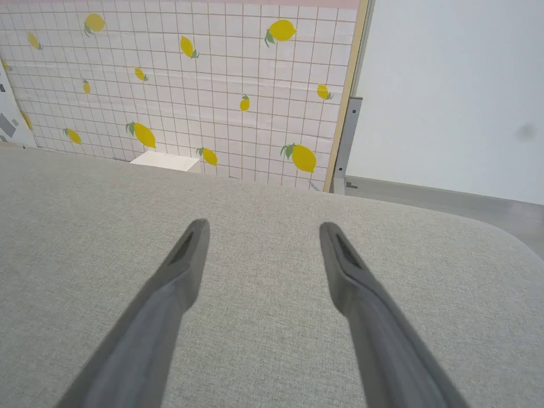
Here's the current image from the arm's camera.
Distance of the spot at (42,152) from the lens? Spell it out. five hundred twenty-six millimetres
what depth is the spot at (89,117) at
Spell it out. one thousand eighteen millimetres
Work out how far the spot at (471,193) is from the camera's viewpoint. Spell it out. one thousand sixty-eight millimetres
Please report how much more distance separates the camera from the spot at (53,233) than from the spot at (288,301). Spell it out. forty-five millimetres
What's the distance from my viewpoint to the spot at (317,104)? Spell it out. eight hundred thirty millimetres
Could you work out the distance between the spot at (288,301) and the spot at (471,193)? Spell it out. one thousand ninety millimetres
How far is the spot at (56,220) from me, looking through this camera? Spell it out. three hundred twenty-seven millimetres
